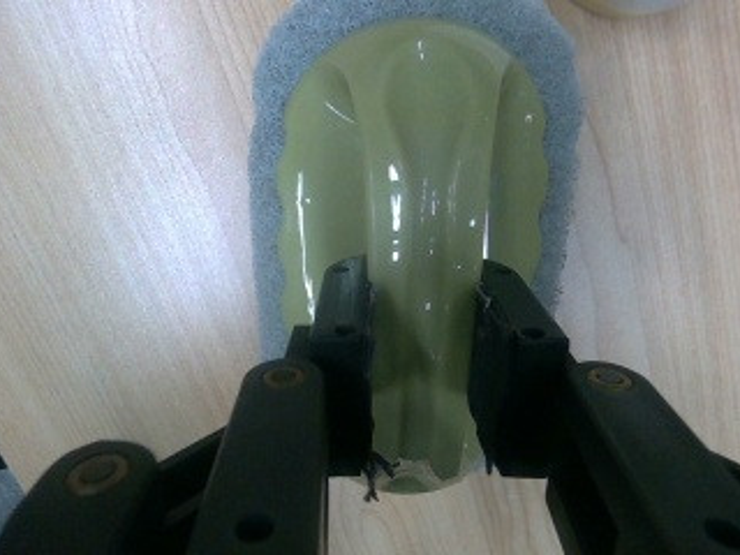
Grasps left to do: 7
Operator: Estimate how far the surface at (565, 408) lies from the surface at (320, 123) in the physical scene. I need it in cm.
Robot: 6.3 centimeters
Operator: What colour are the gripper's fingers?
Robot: Black
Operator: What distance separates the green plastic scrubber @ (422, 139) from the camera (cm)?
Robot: 8.4 centimeters
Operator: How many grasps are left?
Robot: There are 7 grasps left to do.
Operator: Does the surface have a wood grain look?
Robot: Yes, the surface has a wood grain look.
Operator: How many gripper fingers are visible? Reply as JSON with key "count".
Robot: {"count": 2}
